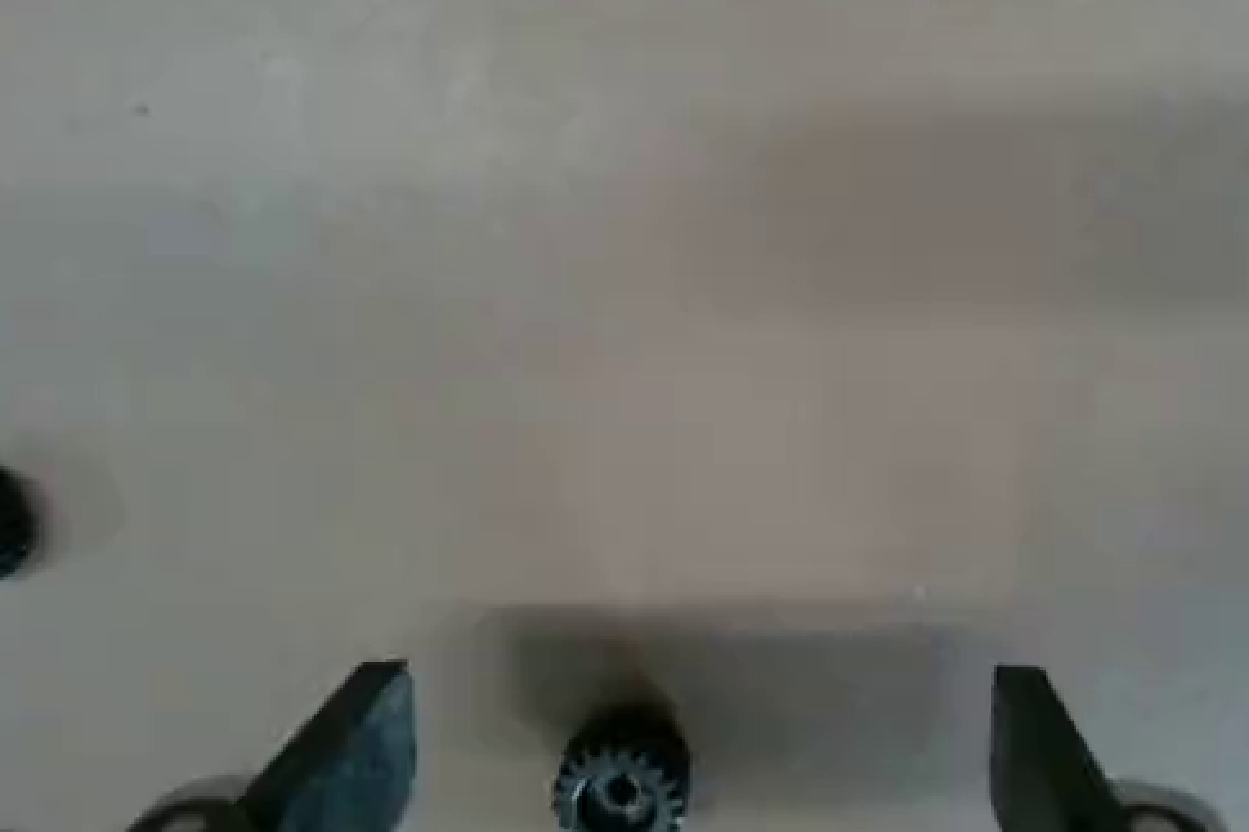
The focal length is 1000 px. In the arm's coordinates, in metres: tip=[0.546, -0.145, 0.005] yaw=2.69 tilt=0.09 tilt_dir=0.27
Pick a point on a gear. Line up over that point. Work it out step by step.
Gear: pixel (621, 779)
Going straight down, the gripper lands at: (716, 652)
Error right in the image ~ -0.014 m
Error up in the image ~ -0.019 m
Image right, in the arm's axes = (cos(yaw), sin(yaw)) = (cos(2.69), sin(2.69)) = (-0.900, 0.436)
Image up, in the arm's axes = (-sin(yaw), cos(yaw)) = (-0.436, -0.900)
Move = error right * image right + error up * image up = -0.014 * (-0.900, 0.436) + (-0.019) * (-0.436, -0.900) = (0.021, 0.011) m
New position = tip + move = (0.546, -0.145) + (0.021, 0.011) = (0.567, -0.134) m
Length of the move = sqrt(0.021**2 + 0.011**2) = 0.024 m
Lined up already (within 0.02 m)? 0.024 >= 0.02, so no
